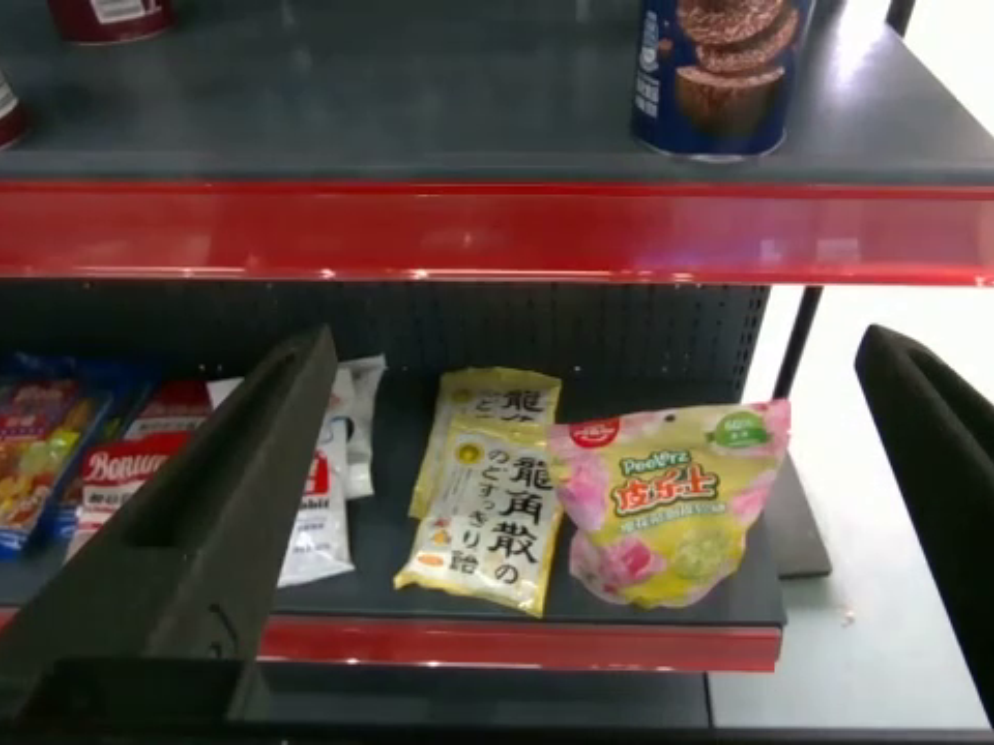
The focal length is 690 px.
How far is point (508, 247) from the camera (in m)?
0.280
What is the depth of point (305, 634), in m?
0.600
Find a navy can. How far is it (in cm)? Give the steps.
Location: (719, 44)
Edge pixels: (636, 69), (795, 82)
Apparent size = sqrt((795 - 636)^2 + (82 - 69)^2) = 160 px
Actual size: about 6.1 cm
Distance = focal length * actual size / apparent size = 690 * 6.1 / 160 = 26.3 cm
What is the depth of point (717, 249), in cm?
27.9
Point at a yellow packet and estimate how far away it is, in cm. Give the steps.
Location: (485, 541)
Edge pixels: (432, 501), (557, 527)
Apparent size = sqrt((557 - 432)^2 + (527 - 501)^2) = 128 px
Actual size: about 12.0 cm
Distance = focal length * actual size / apparent size = 690 * 12.0 / 128 = 64.7 cm
